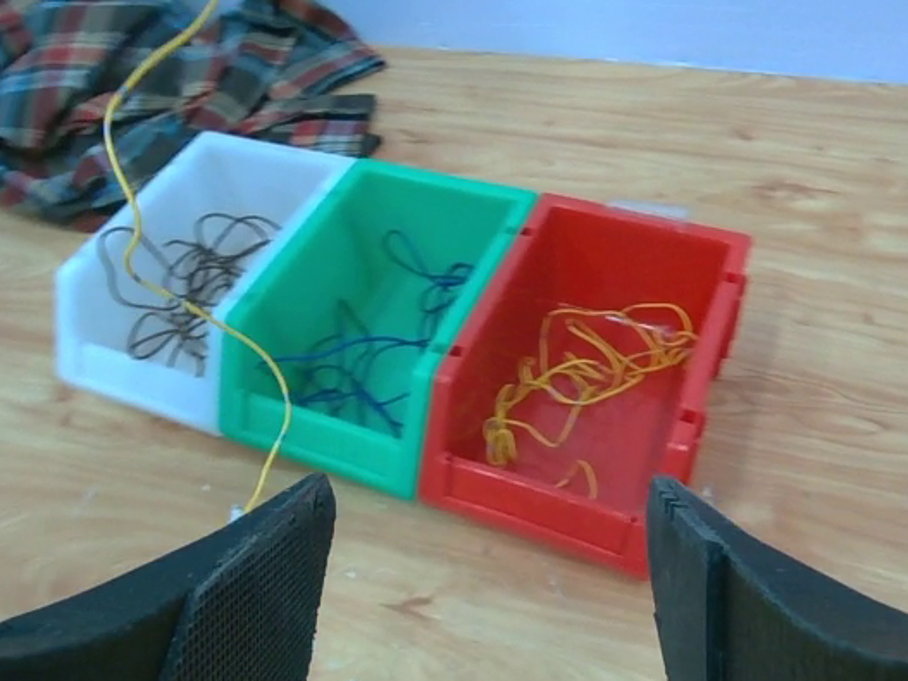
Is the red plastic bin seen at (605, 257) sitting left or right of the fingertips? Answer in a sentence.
For alignment with the red plastic bin seen at (605, 257), the direction of travel is right.
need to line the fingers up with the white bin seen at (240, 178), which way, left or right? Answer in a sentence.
To center on the white bin seen at (240, 178), the arm must translate left.
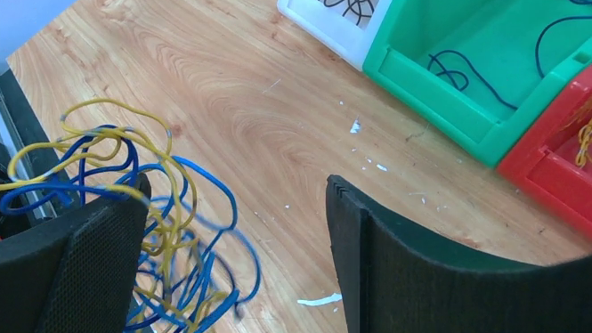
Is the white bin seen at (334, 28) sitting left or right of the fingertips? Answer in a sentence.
For alignment with the white bin seen at (334, 28), the direction of travel is right.
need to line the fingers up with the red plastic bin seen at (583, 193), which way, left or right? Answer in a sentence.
To center on the red plastic bin seen at (583, 193), the arm must translate right.
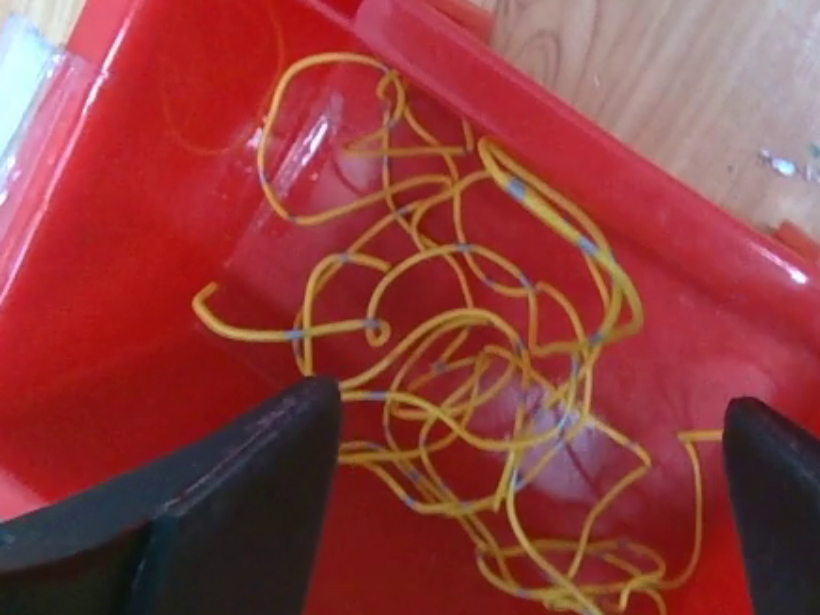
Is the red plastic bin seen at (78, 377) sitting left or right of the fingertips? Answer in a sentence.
For alignment with the red plastic bin, the direction of travel is left.
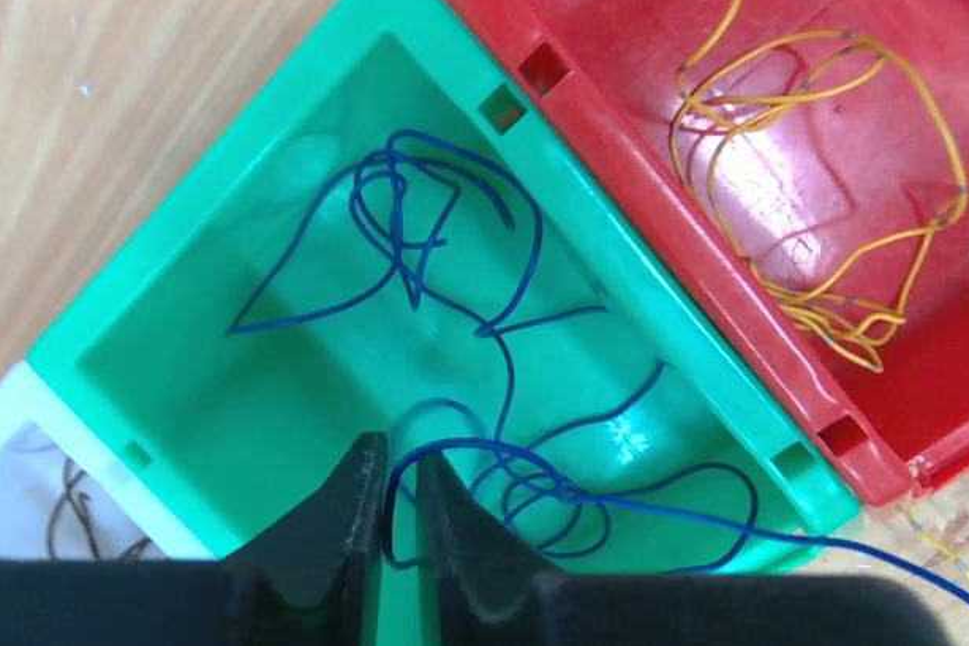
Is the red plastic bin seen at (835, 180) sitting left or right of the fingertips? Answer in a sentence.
For alignment with the red plastic bin, the direction of travel is right.
